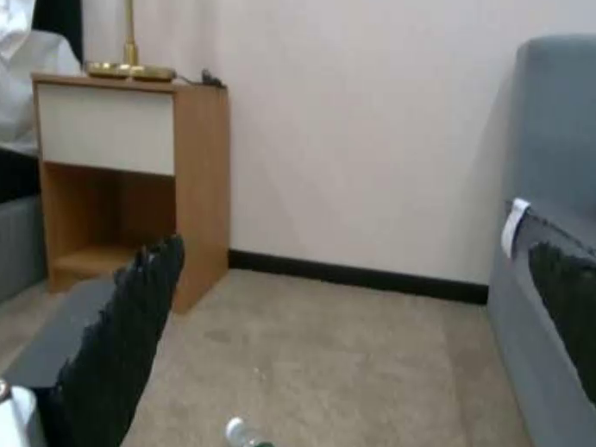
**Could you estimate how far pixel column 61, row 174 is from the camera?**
~119.6 centimeters

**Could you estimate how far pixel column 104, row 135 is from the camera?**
~108.7 centimeters

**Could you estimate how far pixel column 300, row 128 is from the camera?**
~131.6 centimeters

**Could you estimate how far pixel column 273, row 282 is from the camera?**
~133.5 centimeters

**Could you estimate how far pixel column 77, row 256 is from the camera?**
~122.2 centimeters

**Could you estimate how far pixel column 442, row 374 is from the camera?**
~92.6 centimeters

